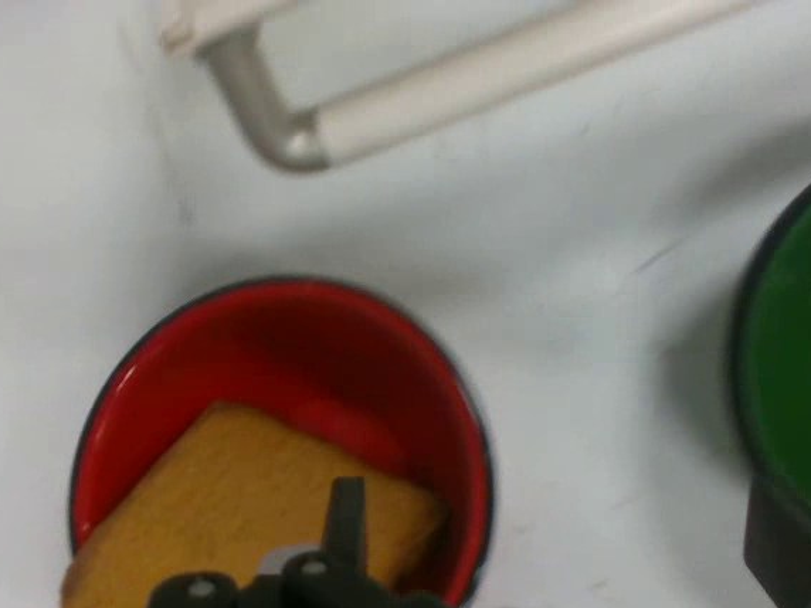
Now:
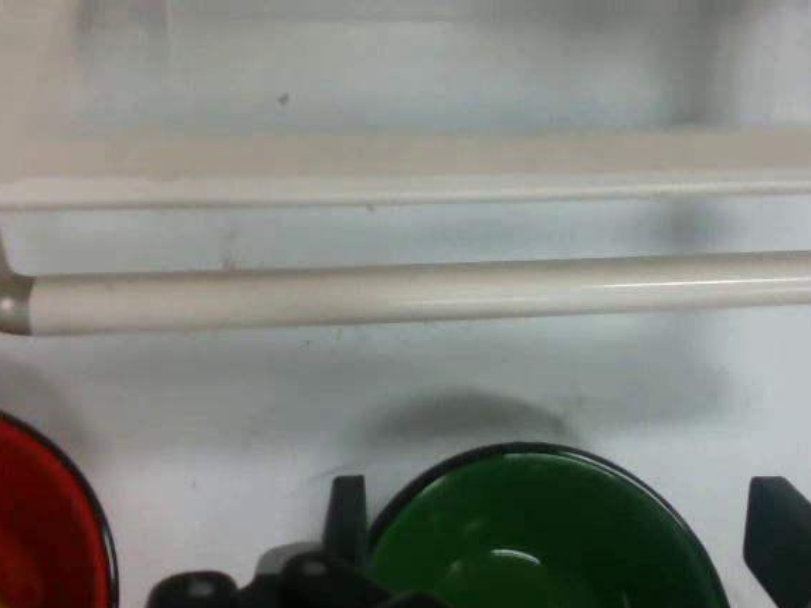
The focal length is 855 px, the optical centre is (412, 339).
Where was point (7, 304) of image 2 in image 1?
[298, 140]
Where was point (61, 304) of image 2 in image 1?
[346, 126]
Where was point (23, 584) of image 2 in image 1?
[374, 452]
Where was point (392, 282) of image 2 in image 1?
out of view
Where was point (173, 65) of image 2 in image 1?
out of view
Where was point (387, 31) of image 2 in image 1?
out of view
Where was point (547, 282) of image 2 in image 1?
out of view
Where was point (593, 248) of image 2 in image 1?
out of view
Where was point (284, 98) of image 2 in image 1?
out of view
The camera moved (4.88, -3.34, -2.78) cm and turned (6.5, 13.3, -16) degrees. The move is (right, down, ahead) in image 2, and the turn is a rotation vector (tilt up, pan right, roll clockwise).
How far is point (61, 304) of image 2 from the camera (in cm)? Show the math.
Match in image 1: (346, 126)
Lens distortion: small
Without the rotation = (346, 126) rotated by (-6.5, -13.3, 16) degrees = (196, 182)
Parallax in x = 196 − 61 = 135 px
Pixels from centre = 196 − 412 = -216 px
Depth = (focal length × move right − pixels from centre × move ahead) ÷ parallax = (855 × 4.88 − (-216) × (-2.78)) ÷ 135 = (4172.4 − 600.48) ÷ 135 = 3571.92 ÷ 135 = 26.5 cm
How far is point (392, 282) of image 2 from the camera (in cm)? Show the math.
Match in image 1: out of view, so can't triangulate
Depth by eye ≈ 30.3 cm
